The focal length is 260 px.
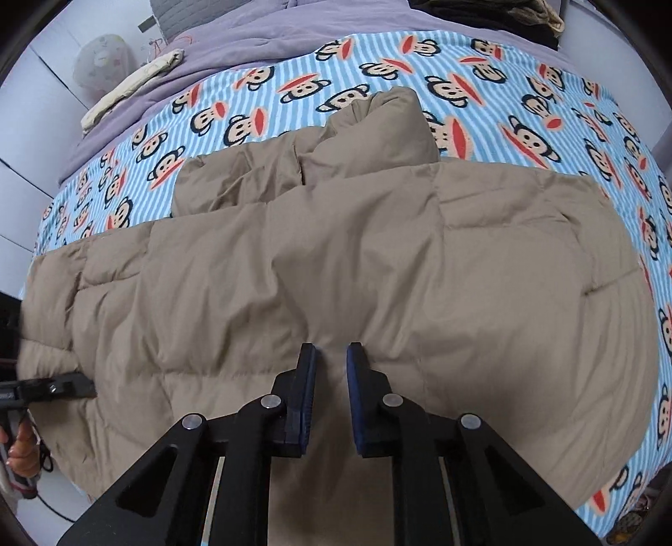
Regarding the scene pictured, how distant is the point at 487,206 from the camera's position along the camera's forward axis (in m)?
0.120

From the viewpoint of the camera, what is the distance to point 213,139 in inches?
11.84

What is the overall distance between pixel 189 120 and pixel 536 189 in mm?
476

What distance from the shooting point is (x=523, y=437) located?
82 millimetres

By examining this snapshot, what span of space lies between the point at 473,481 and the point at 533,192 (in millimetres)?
165

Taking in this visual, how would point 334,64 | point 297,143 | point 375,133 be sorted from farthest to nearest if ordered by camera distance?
point 334,64 → point 297,143 → point 375,133

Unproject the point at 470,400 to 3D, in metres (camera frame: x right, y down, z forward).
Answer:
(0.062, 0.050, 0.094)

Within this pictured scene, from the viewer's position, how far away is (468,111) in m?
0.215

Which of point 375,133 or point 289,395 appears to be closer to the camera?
point 289,395

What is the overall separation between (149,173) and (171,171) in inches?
2.54

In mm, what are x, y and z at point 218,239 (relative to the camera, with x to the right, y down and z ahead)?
(-63, -27, 136)

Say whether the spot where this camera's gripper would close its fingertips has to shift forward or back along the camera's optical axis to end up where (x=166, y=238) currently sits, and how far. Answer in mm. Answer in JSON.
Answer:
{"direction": "forward", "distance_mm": 23}

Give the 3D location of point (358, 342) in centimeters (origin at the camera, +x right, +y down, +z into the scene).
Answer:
(1.3, 2.5, 11.4)

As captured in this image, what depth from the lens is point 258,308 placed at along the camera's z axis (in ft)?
0.387

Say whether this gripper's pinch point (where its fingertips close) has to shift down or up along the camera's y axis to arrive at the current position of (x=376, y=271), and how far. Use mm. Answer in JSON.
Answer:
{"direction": "up", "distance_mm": 44}

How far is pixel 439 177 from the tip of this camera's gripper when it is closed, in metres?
0.117

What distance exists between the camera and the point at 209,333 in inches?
4.71

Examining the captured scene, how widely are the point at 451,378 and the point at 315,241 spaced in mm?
89

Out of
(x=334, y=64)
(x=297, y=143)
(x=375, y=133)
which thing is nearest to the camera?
(x=375, y=133)

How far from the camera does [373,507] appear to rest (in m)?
0.084

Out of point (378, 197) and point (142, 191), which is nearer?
point (378, 197)

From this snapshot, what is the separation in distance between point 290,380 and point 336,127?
19.5cm

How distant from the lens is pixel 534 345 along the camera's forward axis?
0.289 feet

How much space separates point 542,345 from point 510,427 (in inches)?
1.59

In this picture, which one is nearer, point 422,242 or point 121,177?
point 422,242

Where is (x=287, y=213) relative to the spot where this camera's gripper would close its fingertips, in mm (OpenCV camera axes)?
(-23, -75, 0)

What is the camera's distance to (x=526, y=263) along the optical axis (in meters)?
0.104
